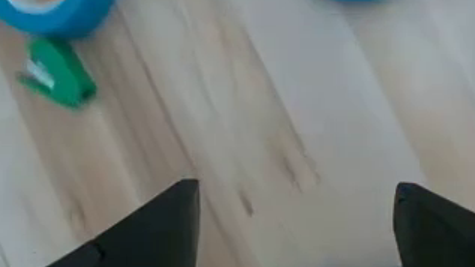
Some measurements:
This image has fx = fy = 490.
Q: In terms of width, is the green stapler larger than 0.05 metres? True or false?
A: False
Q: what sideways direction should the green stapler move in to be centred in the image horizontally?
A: Right
